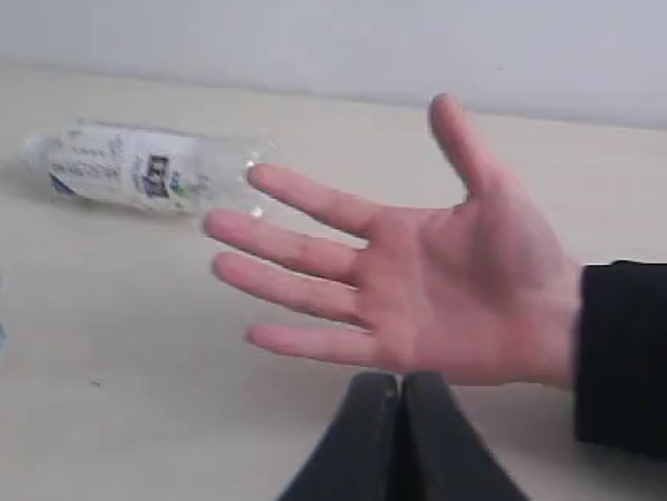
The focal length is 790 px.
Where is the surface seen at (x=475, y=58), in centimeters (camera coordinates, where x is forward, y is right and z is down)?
(69.3, 12.6, -17.0)

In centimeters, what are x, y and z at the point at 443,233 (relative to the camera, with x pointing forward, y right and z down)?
(35.5, 4.9, -0.8)

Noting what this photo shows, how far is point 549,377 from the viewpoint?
343 millimetres

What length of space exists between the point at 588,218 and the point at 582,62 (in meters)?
0.163

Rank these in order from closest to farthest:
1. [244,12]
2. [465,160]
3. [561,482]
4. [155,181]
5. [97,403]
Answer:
[465,160] → [561,482] → [97,403] → [155,181] → [244,12]

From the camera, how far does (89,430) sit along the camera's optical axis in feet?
1.508

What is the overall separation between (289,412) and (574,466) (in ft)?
0.513

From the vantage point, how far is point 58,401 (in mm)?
479

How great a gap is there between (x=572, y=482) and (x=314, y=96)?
0.475m

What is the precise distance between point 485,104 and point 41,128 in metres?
0.409

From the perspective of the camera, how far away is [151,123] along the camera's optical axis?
74.9 cm

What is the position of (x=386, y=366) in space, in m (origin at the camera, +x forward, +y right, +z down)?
(0.364, 0.024, 0.052)

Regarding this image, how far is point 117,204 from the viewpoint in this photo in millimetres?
641

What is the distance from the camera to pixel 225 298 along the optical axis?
0.540 m

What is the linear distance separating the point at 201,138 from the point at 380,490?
1.744 ft

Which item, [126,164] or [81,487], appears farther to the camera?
[126,164]

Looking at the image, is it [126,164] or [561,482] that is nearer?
[561,482]

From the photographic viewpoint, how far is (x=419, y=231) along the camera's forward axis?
36.3cm

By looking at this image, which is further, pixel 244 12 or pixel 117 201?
pixel 244 12

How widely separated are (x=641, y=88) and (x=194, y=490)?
48.3 cm

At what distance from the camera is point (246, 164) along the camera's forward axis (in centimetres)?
57.5

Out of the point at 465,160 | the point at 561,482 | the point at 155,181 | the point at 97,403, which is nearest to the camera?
the point at 465,160

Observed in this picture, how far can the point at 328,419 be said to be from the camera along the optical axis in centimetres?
44.9
